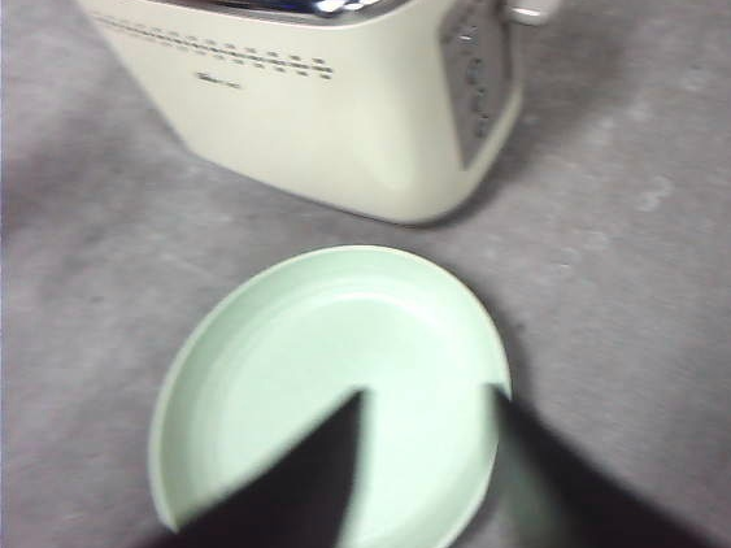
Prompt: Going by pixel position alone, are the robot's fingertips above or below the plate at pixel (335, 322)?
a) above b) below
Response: b

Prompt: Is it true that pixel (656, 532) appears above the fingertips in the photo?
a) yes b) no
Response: b

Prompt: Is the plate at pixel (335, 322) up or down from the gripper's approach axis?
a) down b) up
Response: a

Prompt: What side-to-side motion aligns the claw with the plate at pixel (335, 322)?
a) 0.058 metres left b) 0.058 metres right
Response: a

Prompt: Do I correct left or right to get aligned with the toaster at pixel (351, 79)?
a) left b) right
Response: a

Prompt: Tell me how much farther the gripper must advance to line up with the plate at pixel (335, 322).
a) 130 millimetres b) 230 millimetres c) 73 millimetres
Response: b

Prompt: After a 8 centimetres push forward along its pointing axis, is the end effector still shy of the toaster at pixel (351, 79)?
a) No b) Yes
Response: b

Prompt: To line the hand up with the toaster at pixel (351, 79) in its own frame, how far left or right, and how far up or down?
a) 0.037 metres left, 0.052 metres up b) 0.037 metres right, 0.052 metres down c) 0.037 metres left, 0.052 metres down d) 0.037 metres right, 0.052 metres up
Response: a

